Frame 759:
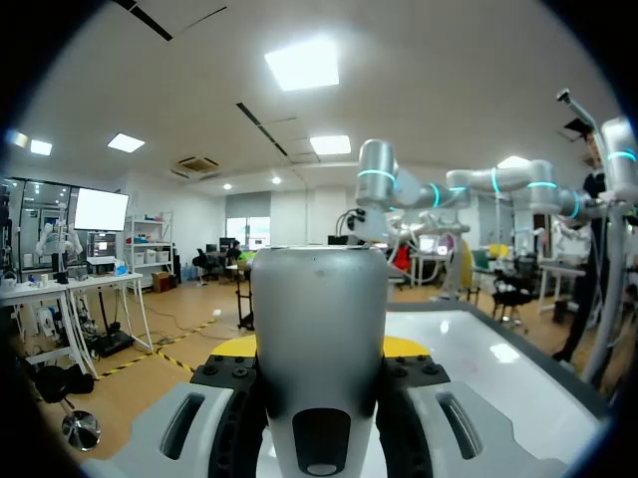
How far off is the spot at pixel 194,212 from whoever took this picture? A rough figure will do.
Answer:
The camera is 4.6m from the spot at pixel 194,212.
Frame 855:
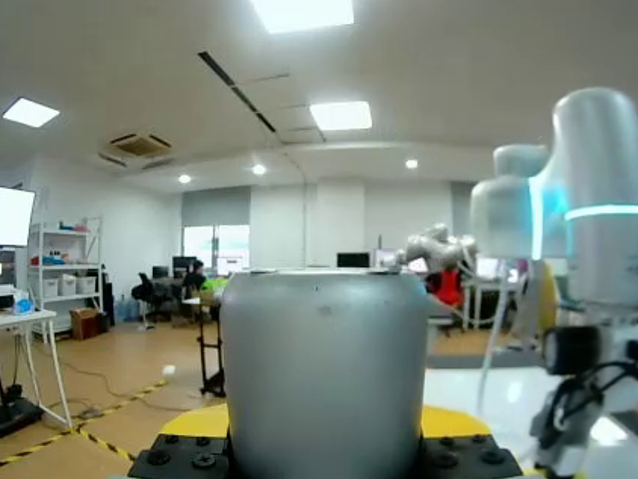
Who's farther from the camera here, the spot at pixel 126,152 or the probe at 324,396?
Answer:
Looks like the spot at pixel 126,152.
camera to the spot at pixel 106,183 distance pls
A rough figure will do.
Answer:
It's about 4.3m away.
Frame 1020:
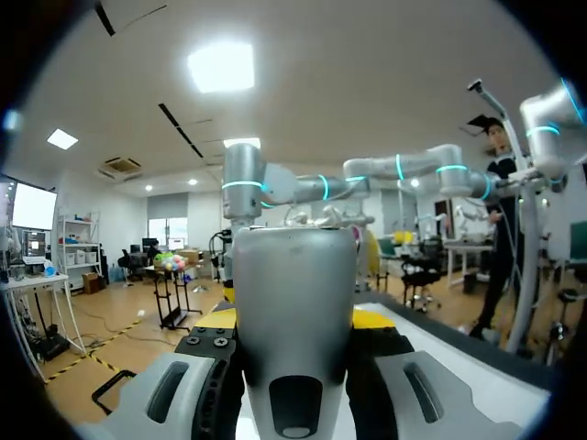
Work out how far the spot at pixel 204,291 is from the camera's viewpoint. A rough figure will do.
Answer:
I'd say 3.5m.
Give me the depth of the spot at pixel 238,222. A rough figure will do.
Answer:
Depth: 0.4m.
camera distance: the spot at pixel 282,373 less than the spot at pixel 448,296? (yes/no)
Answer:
Yes
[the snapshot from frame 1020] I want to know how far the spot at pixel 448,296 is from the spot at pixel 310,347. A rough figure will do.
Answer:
It comes to 3.3m.
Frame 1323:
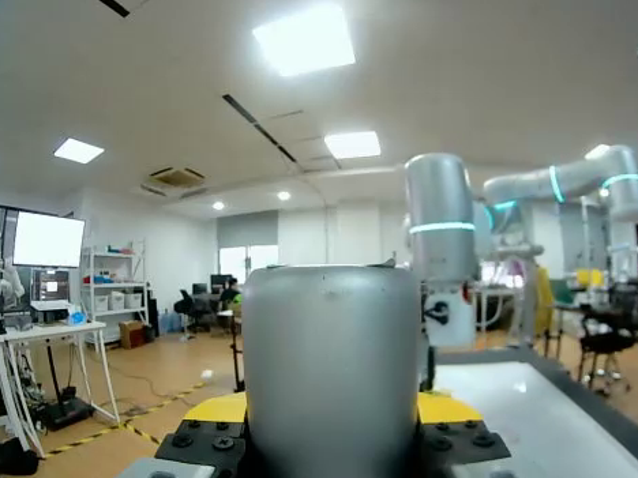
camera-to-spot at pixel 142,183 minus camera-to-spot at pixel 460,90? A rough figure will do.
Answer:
Roughly 1.8m.
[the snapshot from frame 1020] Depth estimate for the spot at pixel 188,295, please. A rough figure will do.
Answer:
Depth: 3.1m.
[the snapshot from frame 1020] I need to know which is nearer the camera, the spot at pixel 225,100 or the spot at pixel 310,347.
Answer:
Should be the spot at pixel 310,347.
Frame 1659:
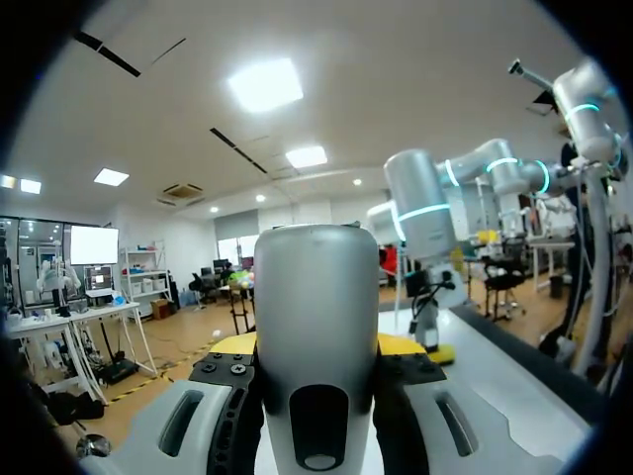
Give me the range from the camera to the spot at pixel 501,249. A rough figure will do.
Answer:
It's about 3.0m away.
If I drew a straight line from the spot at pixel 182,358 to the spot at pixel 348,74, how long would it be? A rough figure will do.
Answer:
I'd say 3.4m.
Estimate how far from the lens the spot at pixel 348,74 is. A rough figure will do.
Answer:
I'd estimate 1.5m.
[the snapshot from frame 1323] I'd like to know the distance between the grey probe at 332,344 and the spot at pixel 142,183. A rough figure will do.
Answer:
Roughly 4.9m.
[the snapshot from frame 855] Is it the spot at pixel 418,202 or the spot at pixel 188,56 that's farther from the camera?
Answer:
The farther one is the spot at pixel 418,202.
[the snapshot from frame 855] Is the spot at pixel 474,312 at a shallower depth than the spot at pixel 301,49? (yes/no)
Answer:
No
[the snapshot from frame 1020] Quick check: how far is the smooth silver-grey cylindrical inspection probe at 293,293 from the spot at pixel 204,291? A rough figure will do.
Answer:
Just about 4.1m.
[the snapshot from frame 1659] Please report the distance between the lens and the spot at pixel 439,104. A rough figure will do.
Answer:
That's 1.9m.
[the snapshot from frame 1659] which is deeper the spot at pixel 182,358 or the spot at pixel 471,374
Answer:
I'd go with the spot at pixel 182,358.
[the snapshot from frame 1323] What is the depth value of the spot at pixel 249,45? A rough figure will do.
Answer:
Roughly 1.7m.
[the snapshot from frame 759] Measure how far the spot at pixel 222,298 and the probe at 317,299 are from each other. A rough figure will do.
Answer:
roughly 3.9m
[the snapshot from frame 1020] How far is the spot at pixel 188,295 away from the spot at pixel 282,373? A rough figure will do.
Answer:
roughly 3.9m
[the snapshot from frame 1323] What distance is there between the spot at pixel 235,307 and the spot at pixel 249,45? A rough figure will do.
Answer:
About 2.1m, straight-line.
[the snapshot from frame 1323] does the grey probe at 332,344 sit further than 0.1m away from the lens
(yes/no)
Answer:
No
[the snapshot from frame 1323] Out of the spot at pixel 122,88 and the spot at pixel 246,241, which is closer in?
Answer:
The spot at pixel 122,88 is closer to the camera.
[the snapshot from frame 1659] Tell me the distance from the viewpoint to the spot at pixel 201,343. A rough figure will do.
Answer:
2.2m.
